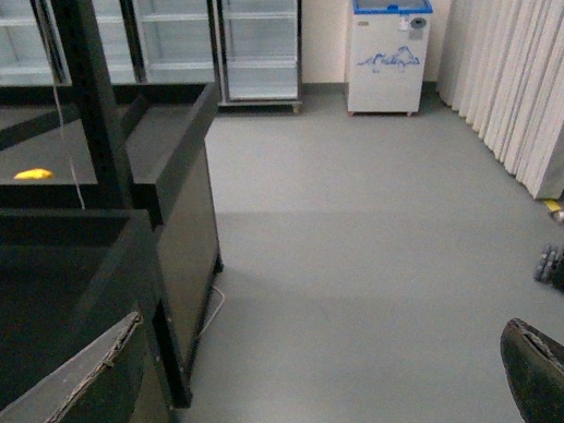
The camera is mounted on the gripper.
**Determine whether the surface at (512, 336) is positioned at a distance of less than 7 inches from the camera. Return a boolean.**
True

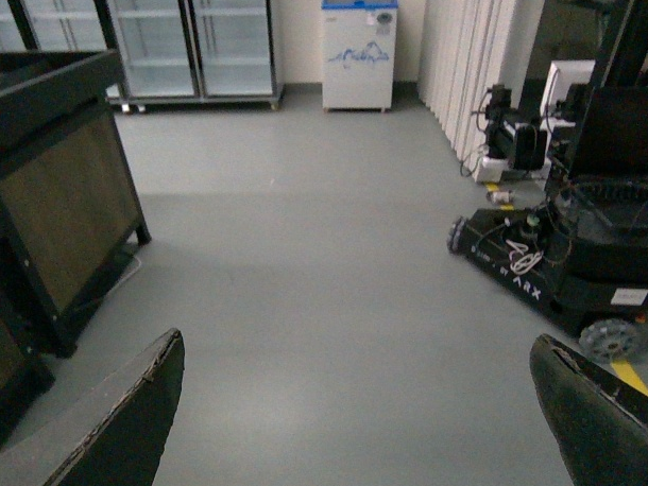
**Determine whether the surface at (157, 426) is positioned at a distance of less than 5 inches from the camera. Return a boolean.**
True

